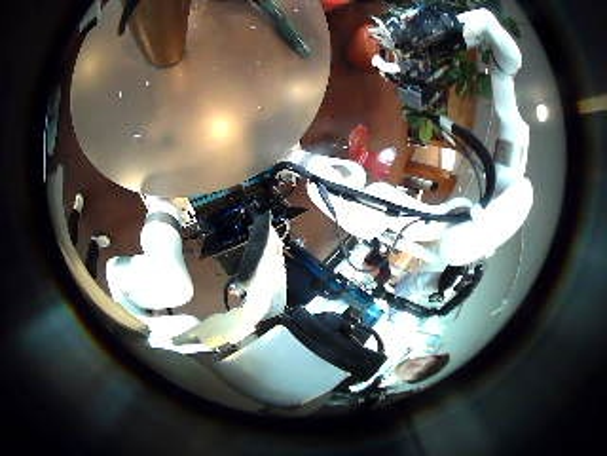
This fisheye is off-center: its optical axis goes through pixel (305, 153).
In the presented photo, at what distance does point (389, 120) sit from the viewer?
339.3cm

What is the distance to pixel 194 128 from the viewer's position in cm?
28.0

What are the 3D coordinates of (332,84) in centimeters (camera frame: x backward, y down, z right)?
(-165.4, -86.1, 33.4)

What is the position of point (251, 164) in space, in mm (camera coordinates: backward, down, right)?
(-403, 29, -159)

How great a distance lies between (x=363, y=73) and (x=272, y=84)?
229.7 cm

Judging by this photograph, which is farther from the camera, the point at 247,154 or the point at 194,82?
the point at 247,154

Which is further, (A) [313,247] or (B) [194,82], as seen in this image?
(A) [313,247]

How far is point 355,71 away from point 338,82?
0.522 meters

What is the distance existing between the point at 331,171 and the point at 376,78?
2.907 meters

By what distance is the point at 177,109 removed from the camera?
0.243 m

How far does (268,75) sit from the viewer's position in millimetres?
376

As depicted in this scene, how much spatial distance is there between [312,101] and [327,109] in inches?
49.02

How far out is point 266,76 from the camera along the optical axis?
37.4 centimetres

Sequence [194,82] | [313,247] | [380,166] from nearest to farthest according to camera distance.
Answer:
1. [194,82]
2. [380,166]
3. [313,247]

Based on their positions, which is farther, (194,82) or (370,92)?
(370,92)

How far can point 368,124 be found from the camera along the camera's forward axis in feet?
8.368

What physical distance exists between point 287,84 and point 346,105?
66.92 inches

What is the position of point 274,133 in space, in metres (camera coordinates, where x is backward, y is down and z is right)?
(-0.434, -0.062, -0.098)

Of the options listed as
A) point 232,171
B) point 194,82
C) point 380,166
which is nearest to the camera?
point 194,82

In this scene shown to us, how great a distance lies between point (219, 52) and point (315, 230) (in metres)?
2.410

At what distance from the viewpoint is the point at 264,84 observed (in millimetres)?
376

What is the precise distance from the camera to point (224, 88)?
12.10 inches

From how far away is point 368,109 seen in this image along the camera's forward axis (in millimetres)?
2439
